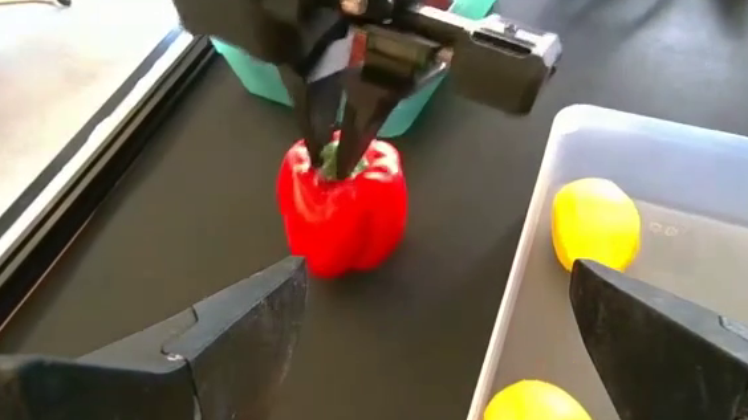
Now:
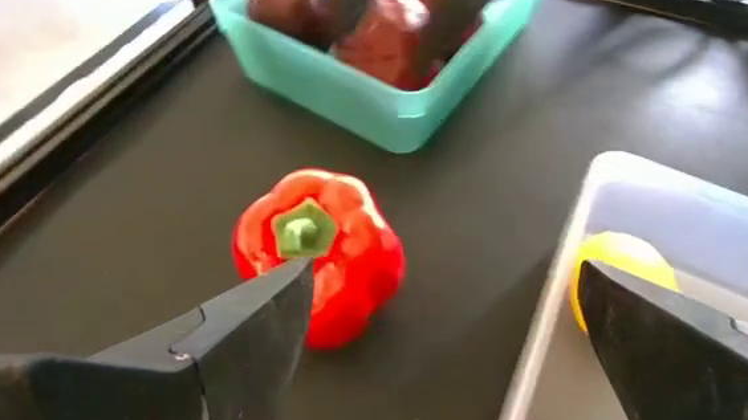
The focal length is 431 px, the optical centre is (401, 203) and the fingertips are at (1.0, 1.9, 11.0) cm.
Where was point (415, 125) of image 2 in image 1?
[401, 113]
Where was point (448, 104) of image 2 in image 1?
[428, 89]
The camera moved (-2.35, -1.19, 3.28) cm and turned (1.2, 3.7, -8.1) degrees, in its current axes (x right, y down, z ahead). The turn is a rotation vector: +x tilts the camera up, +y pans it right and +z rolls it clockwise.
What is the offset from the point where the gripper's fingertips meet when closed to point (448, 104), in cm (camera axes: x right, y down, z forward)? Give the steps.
In image 1: (428, 89)
Lens distortion: small
Corrected for the turn = (428, 89) rotated by (-1.2, -3.7, 8.1) degrees = (415, 102)
Parallax in x = 415 - 448 = -33 px
Pixels from centre = 415 - 401 = 14 px
Depth = (focal length * move right - pixels from centre * move ahead) / parallax = (431 * (-2.35) - 14 * 3.28) / (-33) = (-1012.85 - 45.92) / (-33) = -1058.77 / (-33) = 32.1 cm
Right of the camera = (x - centre x) * depth / focal length = (448 - 401) * 32.1 / 431 = 3.5 cm
Down from the camera = (y - centre y) * depth / focal length = (104 - 203) * 32.1 / 431 = -7.4 cm
From the fingertips = (right, down, depth) - fingertips = (3.5, -7.4, 32.1) - (1.0, 1.9, 11.0) = (2.5, -9.3, 21.1) cm
Between the fingers? no
